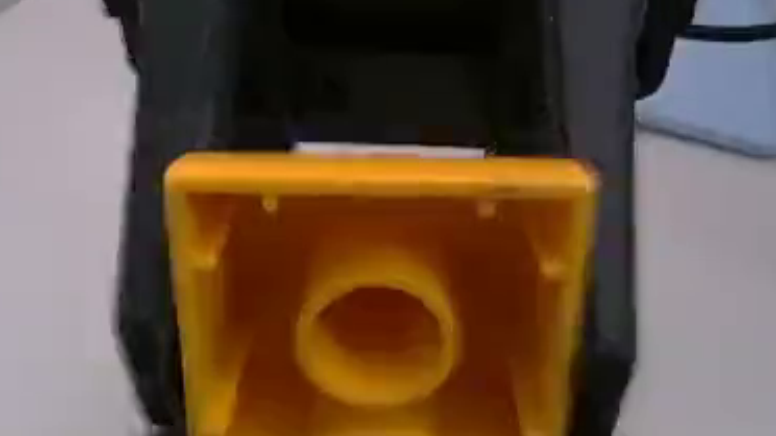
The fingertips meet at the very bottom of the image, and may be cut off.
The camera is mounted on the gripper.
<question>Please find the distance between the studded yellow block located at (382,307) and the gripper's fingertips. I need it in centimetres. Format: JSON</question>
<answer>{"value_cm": 3.0}</answer>
